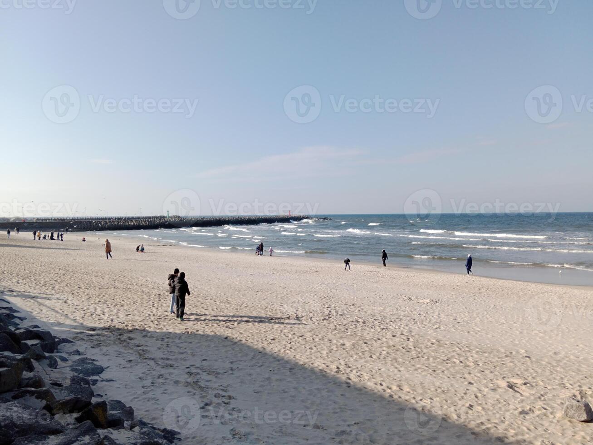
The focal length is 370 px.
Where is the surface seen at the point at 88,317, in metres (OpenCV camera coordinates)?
(-5.55, 2.53, 9.78)

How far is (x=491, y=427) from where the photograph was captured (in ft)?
17.3

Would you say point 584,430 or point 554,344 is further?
point 554,344

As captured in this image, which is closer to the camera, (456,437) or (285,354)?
(456,437)

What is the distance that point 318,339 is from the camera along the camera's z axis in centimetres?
878

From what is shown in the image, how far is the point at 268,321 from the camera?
1027 centimetres

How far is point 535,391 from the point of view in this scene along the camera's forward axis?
6469mm

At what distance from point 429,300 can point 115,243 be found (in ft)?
125

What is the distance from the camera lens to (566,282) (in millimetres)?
20422

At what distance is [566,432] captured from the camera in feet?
17.1

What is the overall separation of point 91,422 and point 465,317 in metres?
10.8

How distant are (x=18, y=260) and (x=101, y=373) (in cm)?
1828

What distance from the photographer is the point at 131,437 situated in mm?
4059

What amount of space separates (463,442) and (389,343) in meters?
3.84

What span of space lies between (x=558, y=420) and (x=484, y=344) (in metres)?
3.57

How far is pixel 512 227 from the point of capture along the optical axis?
234ft

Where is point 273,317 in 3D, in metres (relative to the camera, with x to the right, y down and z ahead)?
(-0.68, 2.78, 10.69)

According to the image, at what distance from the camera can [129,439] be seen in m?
4.01

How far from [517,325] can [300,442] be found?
9.03 meters

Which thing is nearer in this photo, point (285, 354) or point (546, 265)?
point (285, 354)

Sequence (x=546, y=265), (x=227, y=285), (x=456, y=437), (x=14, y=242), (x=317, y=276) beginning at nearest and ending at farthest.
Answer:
(x=456, y=437), (x=227, y=285), (x=317, y=276), (x=546, y=265), (x=14, y=242)

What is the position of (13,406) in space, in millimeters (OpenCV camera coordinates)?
(-2945, 1917, 3812)

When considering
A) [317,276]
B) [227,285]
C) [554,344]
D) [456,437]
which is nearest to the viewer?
[456,437]
